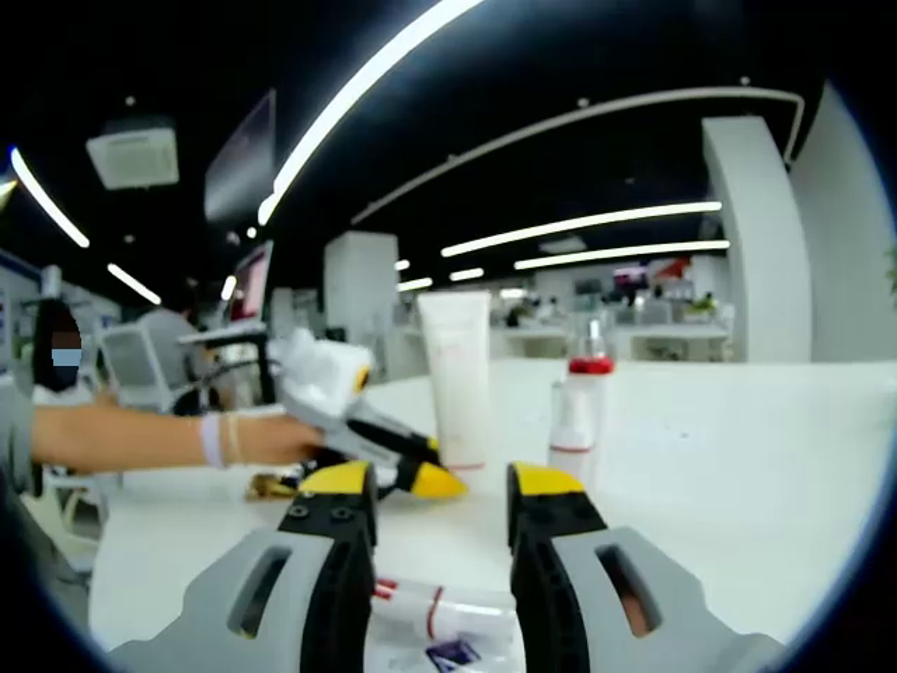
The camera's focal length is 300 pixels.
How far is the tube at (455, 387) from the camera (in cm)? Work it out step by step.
True size ≈ 16.1 cm
Edges: (453, 293), (457, 473)
Size in the image = sqrt((457 - 453)^2 + (473 - 293)^2) = 180 px
Depth = focal length * true size / size in the image = 300 * 16.1 / 180 = 26.8 cm
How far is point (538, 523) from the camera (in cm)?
6.5
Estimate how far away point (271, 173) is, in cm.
59.9
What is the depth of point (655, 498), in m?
0.190
